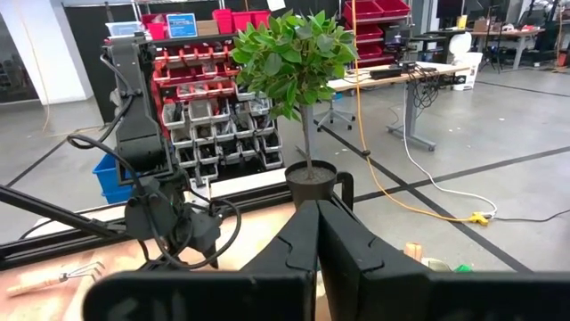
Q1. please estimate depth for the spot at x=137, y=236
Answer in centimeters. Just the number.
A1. 37.6

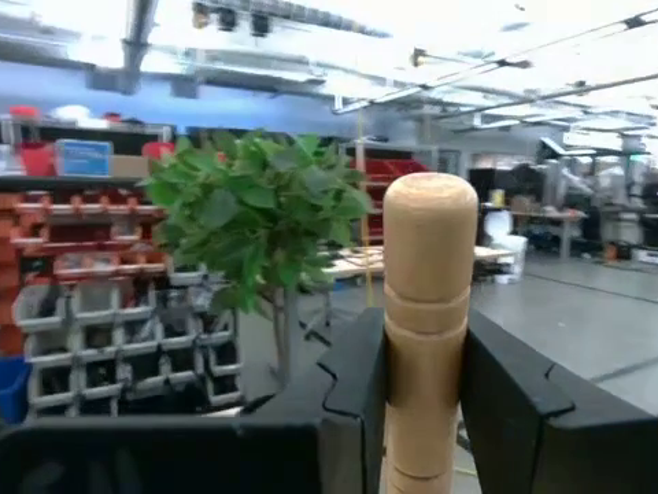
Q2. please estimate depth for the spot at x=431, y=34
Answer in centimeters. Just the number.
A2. 428.9

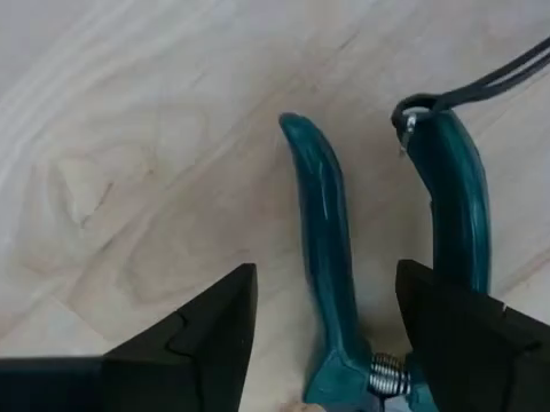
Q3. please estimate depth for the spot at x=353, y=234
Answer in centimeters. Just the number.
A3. 11.6

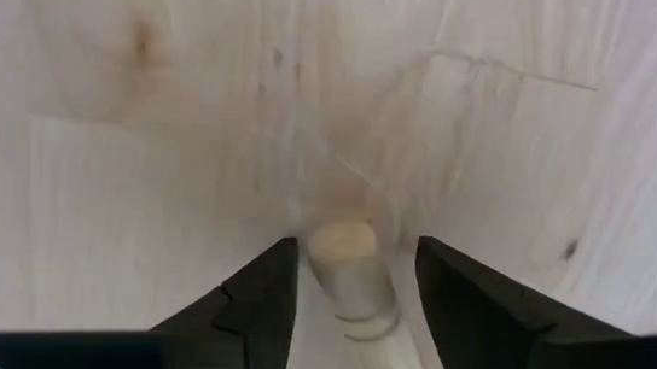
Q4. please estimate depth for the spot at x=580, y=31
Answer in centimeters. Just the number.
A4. 10.4

